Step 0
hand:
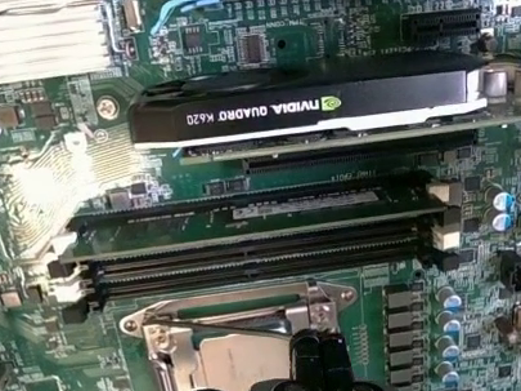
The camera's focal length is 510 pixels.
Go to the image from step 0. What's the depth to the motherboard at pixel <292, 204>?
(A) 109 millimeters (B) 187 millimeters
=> B
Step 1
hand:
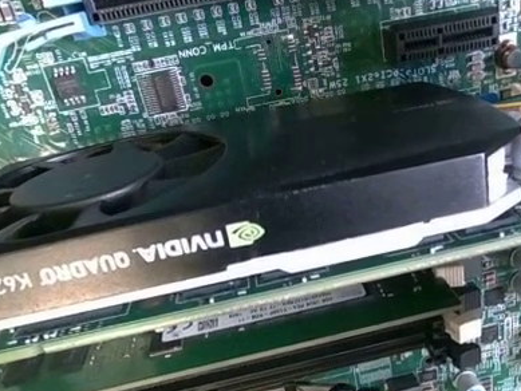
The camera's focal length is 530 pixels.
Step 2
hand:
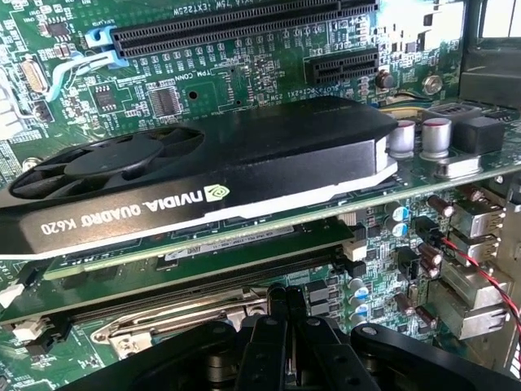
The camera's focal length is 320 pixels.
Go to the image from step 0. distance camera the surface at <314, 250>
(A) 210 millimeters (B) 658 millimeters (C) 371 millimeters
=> A
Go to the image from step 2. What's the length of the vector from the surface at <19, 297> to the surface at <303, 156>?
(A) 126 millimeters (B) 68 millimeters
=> A
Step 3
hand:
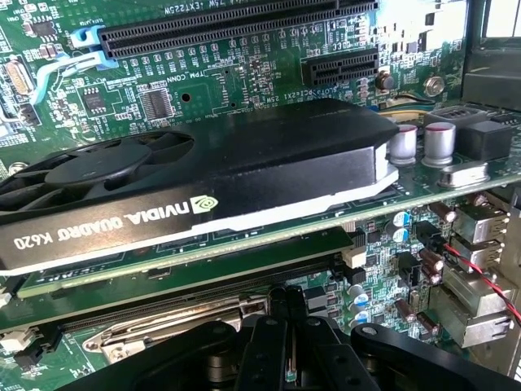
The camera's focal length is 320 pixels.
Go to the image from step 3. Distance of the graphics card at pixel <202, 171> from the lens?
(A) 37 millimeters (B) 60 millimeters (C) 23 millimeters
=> B
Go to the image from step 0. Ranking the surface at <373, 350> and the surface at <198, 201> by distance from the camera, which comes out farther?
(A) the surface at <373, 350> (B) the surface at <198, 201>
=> A
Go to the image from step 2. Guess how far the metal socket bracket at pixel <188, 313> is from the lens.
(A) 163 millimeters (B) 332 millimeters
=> A
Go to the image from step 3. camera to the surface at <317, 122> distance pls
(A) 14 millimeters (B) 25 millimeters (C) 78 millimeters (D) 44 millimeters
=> C
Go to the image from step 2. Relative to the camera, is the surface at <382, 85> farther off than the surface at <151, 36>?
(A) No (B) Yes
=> B
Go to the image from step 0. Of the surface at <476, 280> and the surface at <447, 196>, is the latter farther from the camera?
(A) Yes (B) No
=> B
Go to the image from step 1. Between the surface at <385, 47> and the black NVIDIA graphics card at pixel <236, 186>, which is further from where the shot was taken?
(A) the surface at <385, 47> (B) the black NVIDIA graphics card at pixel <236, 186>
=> A
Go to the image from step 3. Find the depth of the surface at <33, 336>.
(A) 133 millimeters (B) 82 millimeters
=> A
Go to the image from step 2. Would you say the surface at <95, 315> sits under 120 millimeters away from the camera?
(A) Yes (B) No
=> B
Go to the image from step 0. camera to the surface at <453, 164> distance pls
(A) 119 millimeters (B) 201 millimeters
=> B
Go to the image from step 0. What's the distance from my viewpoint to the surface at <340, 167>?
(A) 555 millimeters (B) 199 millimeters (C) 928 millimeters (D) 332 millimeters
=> B
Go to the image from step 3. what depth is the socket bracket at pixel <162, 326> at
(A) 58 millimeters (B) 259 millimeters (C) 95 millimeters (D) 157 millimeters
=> D
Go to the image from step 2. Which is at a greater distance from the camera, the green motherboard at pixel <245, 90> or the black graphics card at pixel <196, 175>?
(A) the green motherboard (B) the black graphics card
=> A
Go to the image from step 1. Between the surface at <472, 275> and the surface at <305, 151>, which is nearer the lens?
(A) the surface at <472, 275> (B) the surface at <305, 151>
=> B
